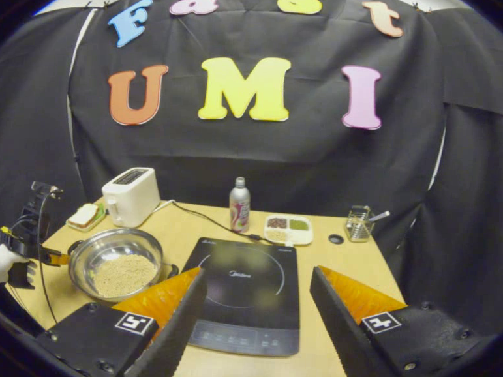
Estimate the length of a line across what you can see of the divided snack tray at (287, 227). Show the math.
True size ≈ 16.6 cm
Opposite edges: (264, 226), (313, 232)
Size in the image = sqrt((313 - 264)^2 + (232 - 226)^2) = 49 px
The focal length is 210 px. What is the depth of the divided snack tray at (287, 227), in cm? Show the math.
Depth = focal length * true size / size in the image = 210 * 16.6 / 49 = 71.1 cm
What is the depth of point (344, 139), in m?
0.771
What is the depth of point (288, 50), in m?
0.668
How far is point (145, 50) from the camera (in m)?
0.644
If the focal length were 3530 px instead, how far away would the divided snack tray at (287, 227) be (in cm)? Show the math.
Depth = focal length * true size / size in the image = 3530 * 16.6 / 49 = 1195.9 cm
